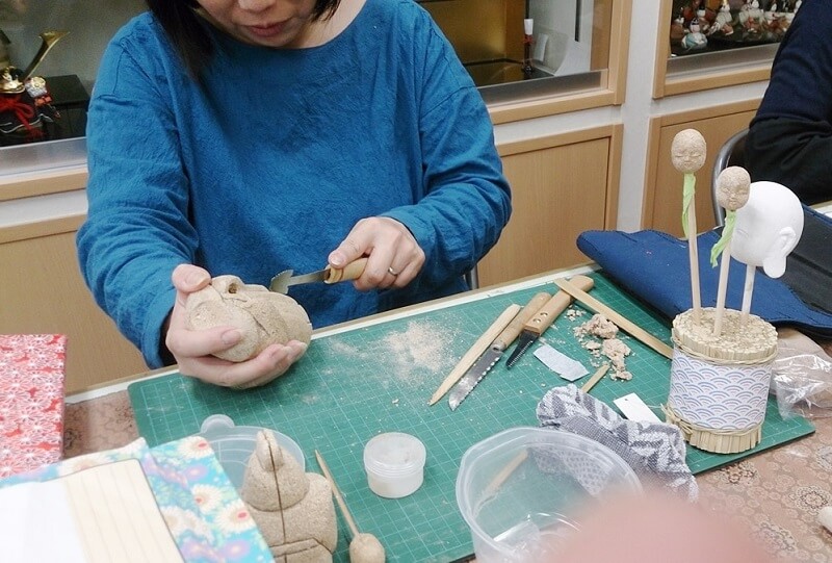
Q: Which one's further back, the carving tool @ x=615, y=317 or the wooden stick @ x=694, y=262? Reply in plain English.
A: The carving tool is farther.
Q: open gripper how much for the bamboo basket @ x=721, y=380 (mm)? Reply in plain English.
A: I'd say 95mm.
Q: Between the carving tool @ x=615, y=317 and the green cutting mat @ x=398, y=398, how far is it (mm)? Reply in plain English.
A: Close to 290mm.
Q: Find the distance between the grey patterned cloth @ x=622, y=438 and the bamboo basket @ x=721, y=380. Answer in mm. Reply in plain English.
A: About 113mm, straight-line.
Q: What would a ruler say the bamboo basket @ x=721, y=380 is, lengthwise (mm)? Reply in plain English.
A: 138mm or so.
Q: depth of the green cutting mat @ x=398, y=398
Answer in mm. Reply in plain English.
A: Depth: 1216mm.
